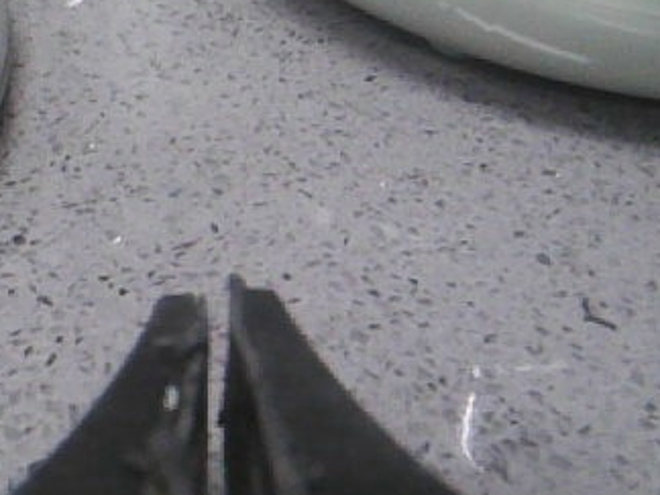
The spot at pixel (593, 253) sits 220 millimeters from the camera.
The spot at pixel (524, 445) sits 178 millimeters from the camera.
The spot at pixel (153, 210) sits 204 millimeters from the camera.
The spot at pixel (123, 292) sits 186 millimeters from the camera.
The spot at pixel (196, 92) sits 239 millimeters from the camera.
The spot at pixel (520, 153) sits 243 millimeters from the camera.
